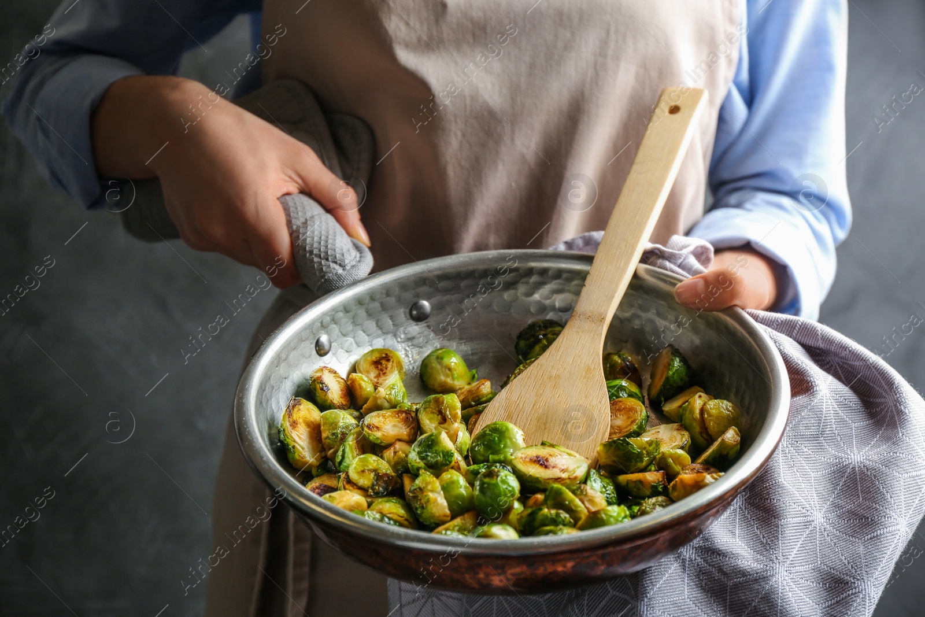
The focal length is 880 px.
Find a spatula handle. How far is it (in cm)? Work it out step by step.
Pixel: (638, 204)
Endpoints: (588, 325), (688, 88)
Span in pixels = sqrt((688 - 588)**2 + (325 - 88)**2) = 257 px
Physical span ~ 13.6 cm
Distance = focal length * physical span / span in pixels = 880 * 13.6 / 257 = 46.6 cm
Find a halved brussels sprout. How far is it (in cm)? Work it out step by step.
Pixel: (302, 435)
Endpoints: (296, 397), (307, 469)
Span in pixels = sqrt((307 - 296)**2 + (469 - 397)**2) = 73 px
Physical span ~ 3.5 cm
Distance = focal length * physical span / span in pixels = 880 * 3.5 / 73 = 42.2 cm
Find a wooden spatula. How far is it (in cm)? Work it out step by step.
Pixel: (578, 348)
Endpoints: (536, 443), (687, 88)
Span in pixels = sqrt((687 - 536)**2 + (443 - 88)**2) = 386 px
Physical span ~ 19.8 cm
Distance = focal length * physical span / span in pixels = 880 * 19.8 / 386 = 45.1 cm
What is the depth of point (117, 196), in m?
0.543
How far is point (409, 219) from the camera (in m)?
0.547
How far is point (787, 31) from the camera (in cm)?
55.2
